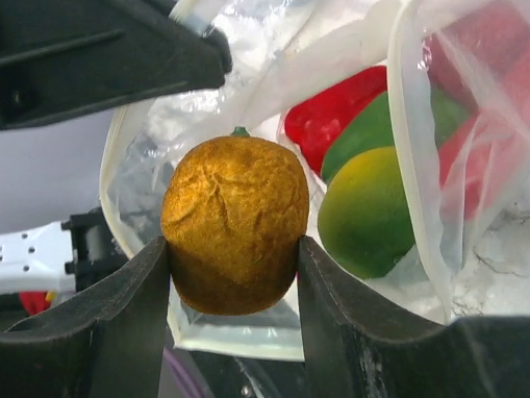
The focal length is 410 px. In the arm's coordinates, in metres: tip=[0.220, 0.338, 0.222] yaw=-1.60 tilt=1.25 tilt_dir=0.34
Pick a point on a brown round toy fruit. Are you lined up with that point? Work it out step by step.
Brown round toy fruit: pixel (235, 201)
Spot straight below the gripper: (367, 255)
Error right in the image ≈ 0.018 m, after correcting for the viewing angle (in raw pixels, the point is left of the landing spot)
Error up in the image ≈ 0.013 m
Image right, in the arm's axes = (cos(yaw), sin(yaw)) = (cos(-1.60), sin(-1.60)) = (-0.029, -1.000)
Image up, in the arm's axes = (-sin(yaw), cos(yaw)) = (1.000, -0.029)
Move = error right × image right + error up × image up = 0.018 × (-0.029, -1.000) + 0.013 × (1.000, -0.029) = (0.012, -0.018) m
Target = tip + move = (0.220, 0.338) + (0.012, -0.018) = (0.232, 0.320) m
Distance to move = √(0.012² + (-0.018)²) = 0.022 m
Lined up (within 0.02 m)? 0.022 ≥ 0.02, so no
